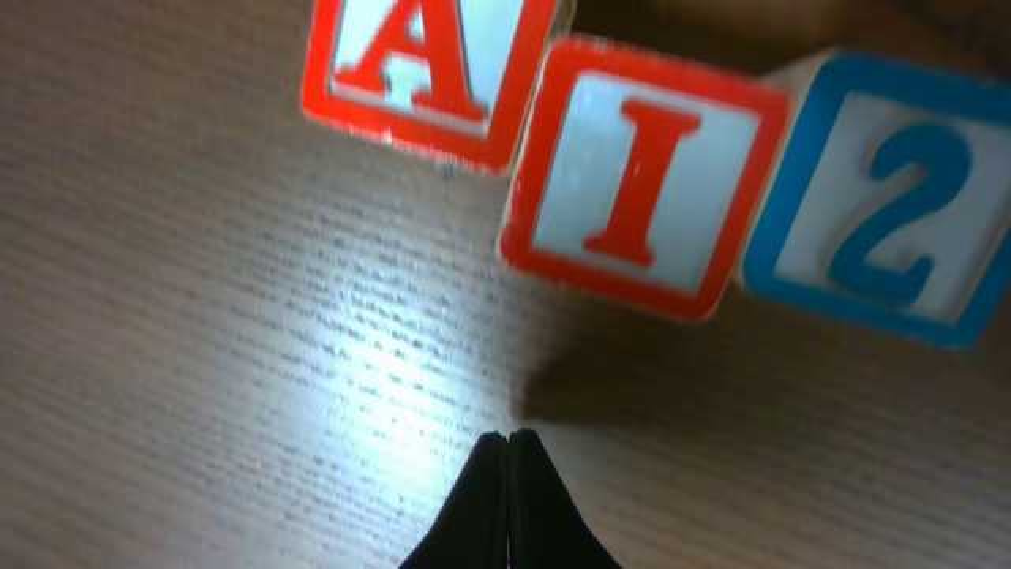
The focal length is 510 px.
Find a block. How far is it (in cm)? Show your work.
Position in the image: (654, 135)
Edges: (605, 295), (675, 59)
Apparent size = sqrt((675 - 605)**2 + (295 - 59)**2) = 246 px
True size ~ 3.0 cm
Depth = focal length * true size / apparent size = 510 * 3.0 / 246 = 6.2 cm
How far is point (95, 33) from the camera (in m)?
0.101
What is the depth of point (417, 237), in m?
0.102
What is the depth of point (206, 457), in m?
0.123
